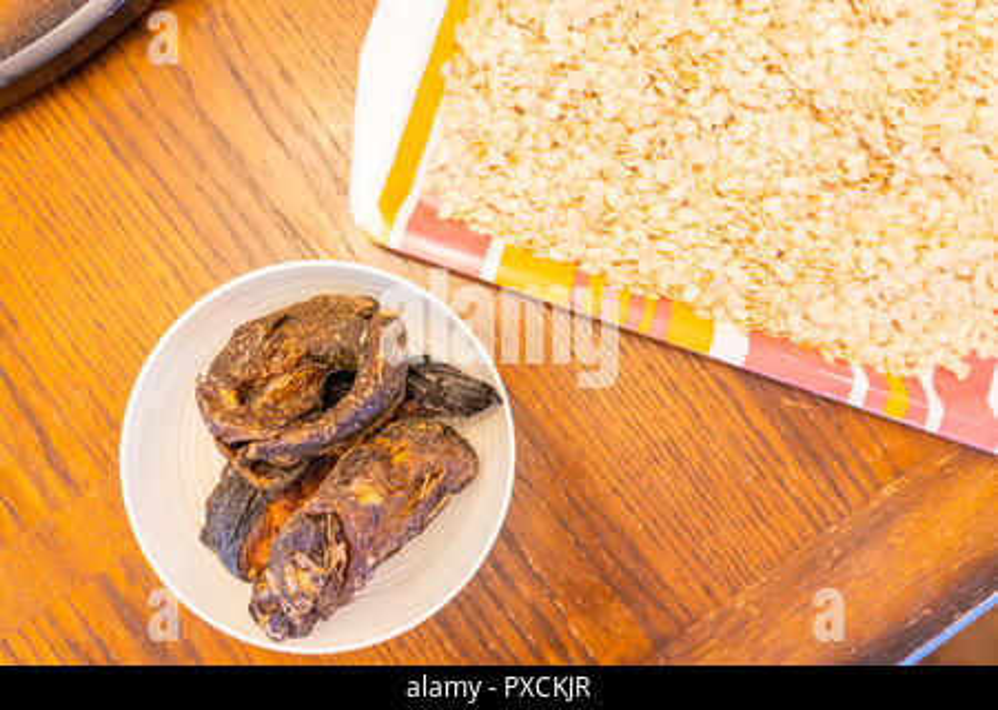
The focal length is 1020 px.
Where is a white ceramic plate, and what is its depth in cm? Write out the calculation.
Location: (196, 462)
Opposite edges: (125, 413), (502, 520)
Size in the image = √((502 − 125)² + (520 − 413)²) = 392 px
Physical size ≈ 18.5 cm
Distance from the camera = focal length × physical size ÷ size in the image = 1020 × 18.5 ÷ 392 = 48.1 cm
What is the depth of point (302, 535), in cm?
42.1
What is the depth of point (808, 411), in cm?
55.4
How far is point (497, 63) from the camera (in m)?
0.516
